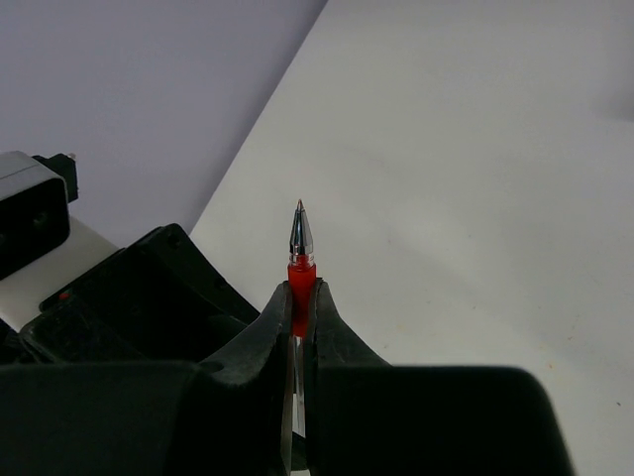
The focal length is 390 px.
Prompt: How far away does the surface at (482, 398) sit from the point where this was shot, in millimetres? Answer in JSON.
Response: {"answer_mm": 31}

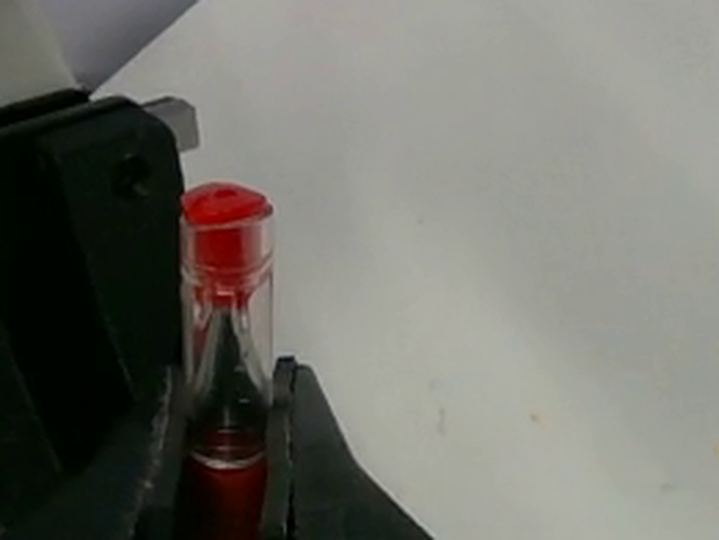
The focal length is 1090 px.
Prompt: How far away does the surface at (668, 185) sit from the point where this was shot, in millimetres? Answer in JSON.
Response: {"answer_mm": 431}

